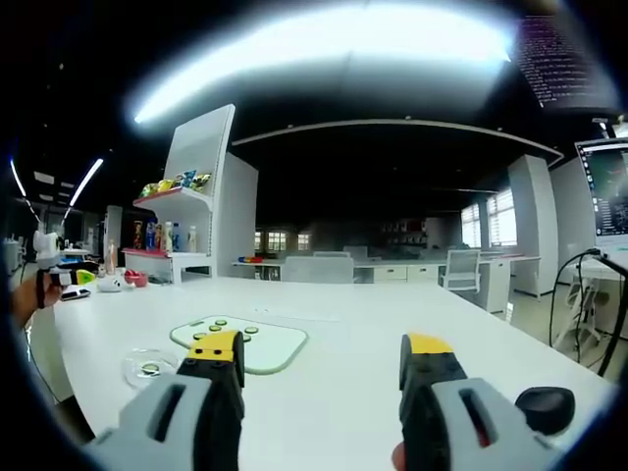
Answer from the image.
the surface at (327, 219) depth (from camera) ... 4.4 m
camera proximity the pale green board @ (263, 345) vs the surface at (321, 110) ... the pale green board @ (263, 345)
which farther the surface at (372, 320) vs the surface at (398, 96) ... the surface at (398, 96)
foreground pick, the surface at (459, 346) vs the surface at (250, 251) ... the surface at (459, 346)
the surface at (361, 249) distance to camera ... 3.5 m
